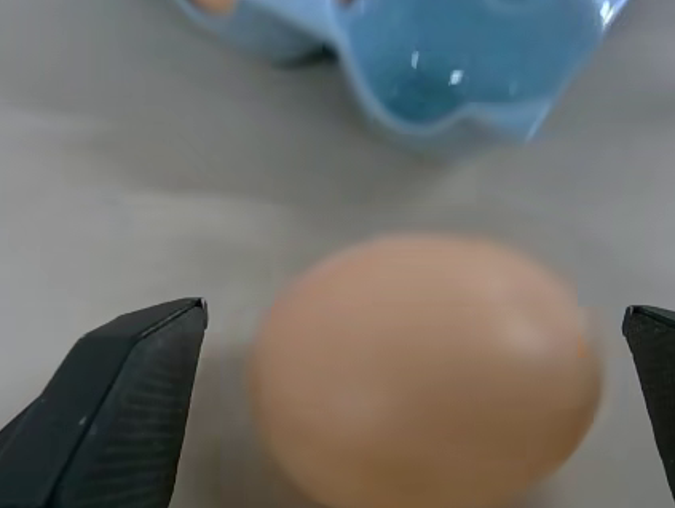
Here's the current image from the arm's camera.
<question>Depth ordering question: the spot at (90, 417) in front of the spot at (544, 301) relative to the camera?</question>
<answer>yes</answer>
<question>Depth to the spot at (506, 424), please.</question>
<answer>8.2 centimeters</answer>
<question>Could you estimate how far the spot at (426, 289) is from the camera?</question>
<answer>8.8 centimeters</answer>
<question>How far does the spot at (418, 309) lie from the point of view of this shot?</question>
<answer>8.6 centimeters</answer>
<question>What distance separates the spot at (576, 326) from the camera?</question>
<answer>9.1 centimeters</answer>
<question>Give the depth of the spot at (449, 459) relative to the camera.</question>
<answer>8.2 centimeters</answer>
<question>Roughly how far is the spot at (544, 301) from the spot at (506, 424) in the actual scene?</question>
<answer>1.9 centimeters</answer>
